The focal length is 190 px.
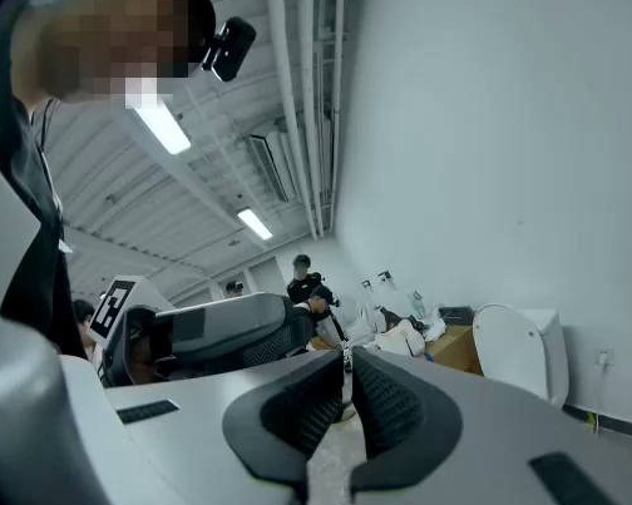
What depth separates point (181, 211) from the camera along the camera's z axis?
243.0 centimetres

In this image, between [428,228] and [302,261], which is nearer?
[428,228]

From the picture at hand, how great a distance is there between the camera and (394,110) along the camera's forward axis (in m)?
0.966

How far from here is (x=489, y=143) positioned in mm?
493

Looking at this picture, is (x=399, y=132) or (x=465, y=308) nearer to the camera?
(x=465, y=308)

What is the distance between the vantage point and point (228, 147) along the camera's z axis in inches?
75.62

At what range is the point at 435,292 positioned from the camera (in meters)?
1.319

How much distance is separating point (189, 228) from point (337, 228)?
2.789 metres

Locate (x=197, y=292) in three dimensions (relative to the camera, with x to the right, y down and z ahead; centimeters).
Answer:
(-295.0, 96.9, 437.7)

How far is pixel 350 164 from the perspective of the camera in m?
2.026

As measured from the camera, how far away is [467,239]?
821 millimetres

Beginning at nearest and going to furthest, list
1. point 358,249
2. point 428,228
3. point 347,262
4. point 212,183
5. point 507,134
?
point 507,134 → point 428,228 → point 212,183 → point 358,249 → point 347,262

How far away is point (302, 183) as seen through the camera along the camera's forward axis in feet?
8.109

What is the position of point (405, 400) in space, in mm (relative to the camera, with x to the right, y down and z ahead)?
(33, 58, 57)

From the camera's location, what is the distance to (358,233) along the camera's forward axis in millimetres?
2824

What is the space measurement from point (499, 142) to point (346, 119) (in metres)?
1.516

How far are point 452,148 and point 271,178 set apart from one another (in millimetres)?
2191

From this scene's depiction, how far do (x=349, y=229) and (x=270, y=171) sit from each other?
5.185ft

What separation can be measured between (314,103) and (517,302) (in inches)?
82.86

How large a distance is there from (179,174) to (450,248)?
2508 mm

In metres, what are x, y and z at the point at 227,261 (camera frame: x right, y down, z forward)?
(-2.142, 0.207, 4.480)

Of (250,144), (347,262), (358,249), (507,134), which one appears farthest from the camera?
(347,262)

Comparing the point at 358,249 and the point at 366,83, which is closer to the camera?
the point at 366,83
